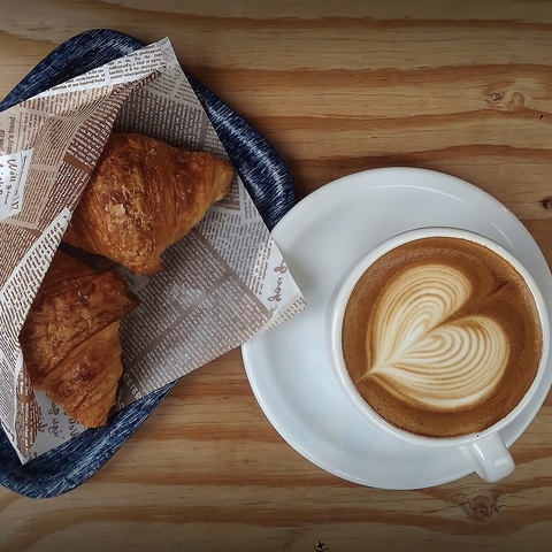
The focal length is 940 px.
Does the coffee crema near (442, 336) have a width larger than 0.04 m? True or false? True.
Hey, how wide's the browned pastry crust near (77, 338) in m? Approximately 0.049 m.
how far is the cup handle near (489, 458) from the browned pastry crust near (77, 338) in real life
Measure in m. ~0.208 m
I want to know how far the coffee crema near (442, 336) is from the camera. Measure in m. Roughly 0.431 m from the viewpoint.
